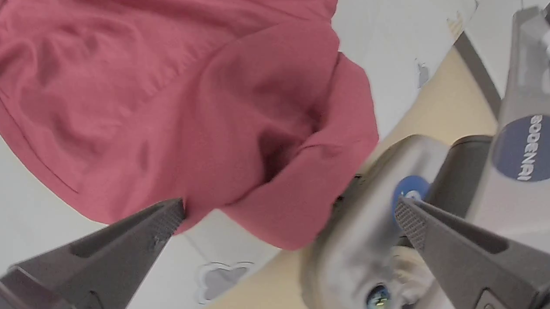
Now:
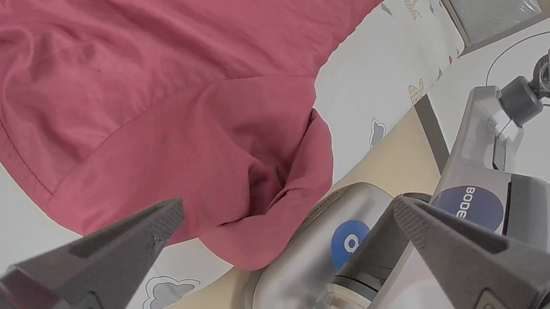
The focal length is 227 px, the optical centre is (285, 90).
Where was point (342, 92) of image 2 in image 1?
[373, 34]
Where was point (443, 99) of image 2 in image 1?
[484, 31]
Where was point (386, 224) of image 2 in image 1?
[448, 174]
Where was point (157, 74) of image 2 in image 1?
[161, 49]
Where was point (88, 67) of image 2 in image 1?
[93, 60]
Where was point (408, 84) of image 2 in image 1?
[446, 17]
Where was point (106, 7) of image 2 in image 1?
[100, 0]
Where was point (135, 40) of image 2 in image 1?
[133, 22]
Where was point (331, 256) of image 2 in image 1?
[393, 217]
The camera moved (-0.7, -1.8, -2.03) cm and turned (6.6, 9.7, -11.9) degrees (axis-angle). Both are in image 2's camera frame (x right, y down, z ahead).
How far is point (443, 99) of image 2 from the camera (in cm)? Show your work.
Match in image 1: (484, 31)
Lens distortion: too large to triangulate
Depth ≈ 93.7 cm
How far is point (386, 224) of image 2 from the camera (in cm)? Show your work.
Match in image 1: (448, 174)
Lens distortion: too large to triangulate
Depth ≈ 26.7 cm
